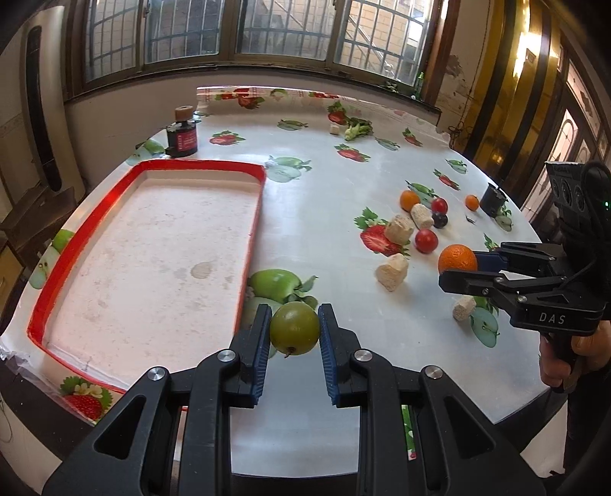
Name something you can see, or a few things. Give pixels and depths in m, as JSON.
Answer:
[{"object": "dark jar", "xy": [182, 137], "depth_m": 0.348}, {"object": "green fruit", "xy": [294, 327], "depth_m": 0.108}, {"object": "red tray", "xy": [210, 232], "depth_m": 0.249}]

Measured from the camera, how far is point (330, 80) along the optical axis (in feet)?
3.614

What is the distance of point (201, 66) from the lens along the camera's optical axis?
1.001 m

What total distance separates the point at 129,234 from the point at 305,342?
0.797 feet

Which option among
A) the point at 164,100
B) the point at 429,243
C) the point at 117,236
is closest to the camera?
the point at 117,236

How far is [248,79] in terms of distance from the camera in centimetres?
109.5

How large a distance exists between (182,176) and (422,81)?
1.579 m

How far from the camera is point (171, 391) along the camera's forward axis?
0.061 metres

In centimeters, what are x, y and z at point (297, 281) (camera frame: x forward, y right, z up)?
(22.4, 0.3, -3.0)

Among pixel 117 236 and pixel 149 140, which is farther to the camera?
pixel 149 140

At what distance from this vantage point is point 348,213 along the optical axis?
311mm

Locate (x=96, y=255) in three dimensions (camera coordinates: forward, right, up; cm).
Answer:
(19.9, -22.6, -0.6)

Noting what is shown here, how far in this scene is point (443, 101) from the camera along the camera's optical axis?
1085 millimetres

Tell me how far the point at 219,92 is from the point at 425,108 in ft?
4.421

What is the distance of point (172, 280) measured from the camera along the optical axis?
0.200 meters

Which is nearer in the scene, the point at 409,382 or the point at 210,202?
the point at 409,382

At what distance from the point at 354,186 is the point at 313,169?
0.250ft

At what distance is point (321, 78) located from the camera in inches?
43.09
